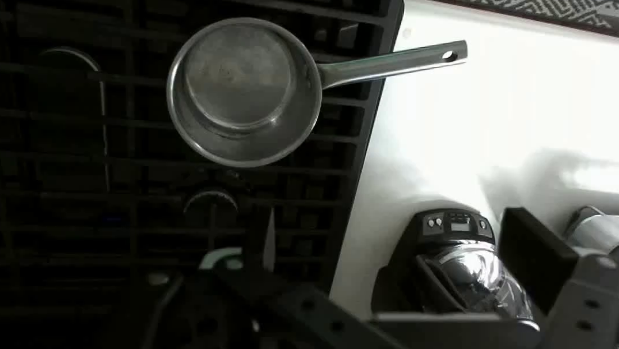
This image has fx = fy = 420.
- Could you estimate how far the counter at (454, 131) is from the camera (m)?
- Roughly 0.639 meters from the viewpoint.
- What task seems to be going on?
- The gripper seems to be working around a stove, perhaps to move the empty pot.
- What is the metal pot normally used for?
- It is used for heating or cooking food and liquids.
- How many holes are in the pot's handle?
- One hole.
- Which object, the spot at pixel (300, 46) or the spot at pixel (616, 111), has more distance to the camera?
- The spot at pixel (616, 111) is further.
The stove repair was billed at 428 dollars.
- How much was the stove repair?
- 428 dollars
